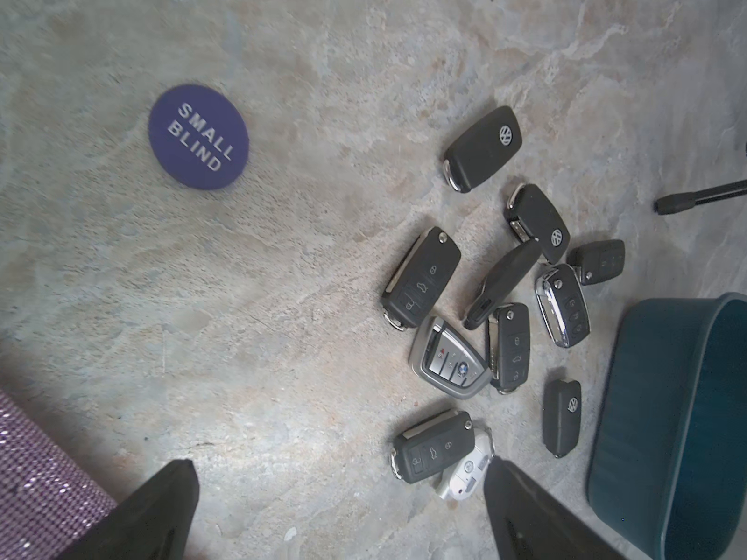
In a straight line, how far is the purple rhinestone-covered cylinder from the fingertips? [m] A rough figure will do.
0.13

Determine the lateral and vertical displacement of the end effector required to align it with the purple disc in the end effector's frame. [m] A rough figure will do.
left 0.07, then up 0.09

How much farther forward along the approach axis is the purple disc than the fingertips? [m] A rough figure will do.
0.11

